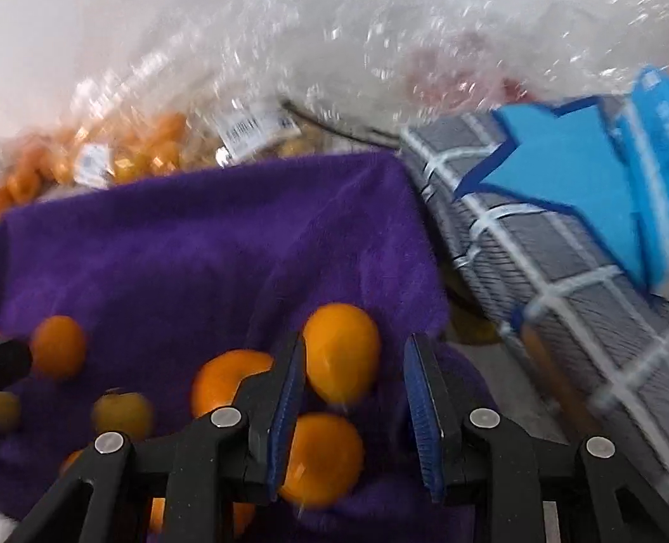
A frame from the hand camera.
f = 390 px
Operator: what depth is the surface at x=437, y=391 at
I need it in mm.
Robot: ~89 millimetres.
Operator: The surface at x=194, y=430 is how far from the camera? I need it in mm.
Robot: ~75 millimetres.
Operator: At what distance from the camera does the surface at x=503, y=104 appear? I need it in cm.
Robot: ~22.2 centimetres.
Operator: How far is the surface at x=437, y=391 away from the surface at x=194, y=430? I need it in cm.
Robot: ~5.7 centimetres.
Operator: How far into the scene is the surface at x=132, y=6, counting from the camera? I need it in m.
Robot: ~0.271 metres.
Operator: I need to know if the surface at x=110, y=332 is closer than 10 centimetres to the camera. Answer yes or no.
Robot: No.
